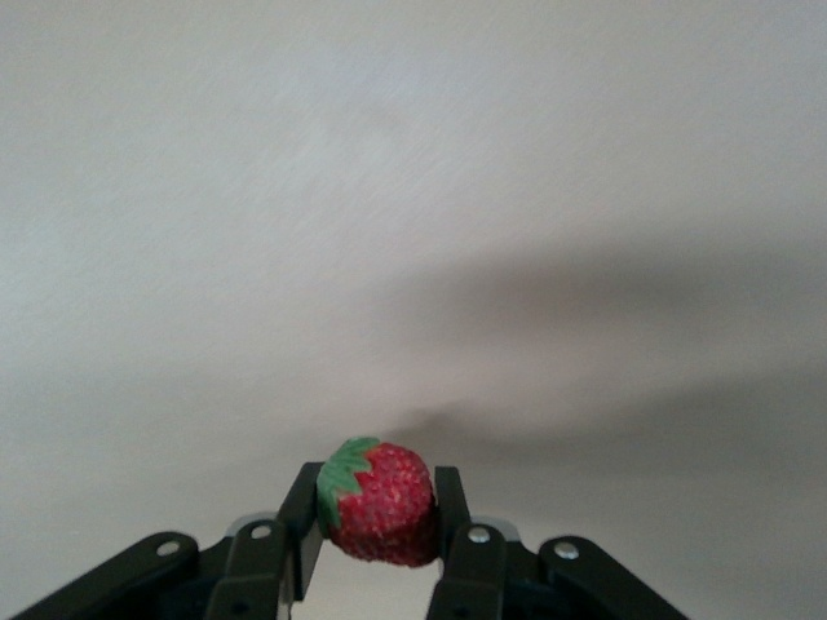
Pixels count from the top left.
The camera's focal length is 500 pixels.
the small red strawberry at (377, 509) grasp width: 3.2 cm
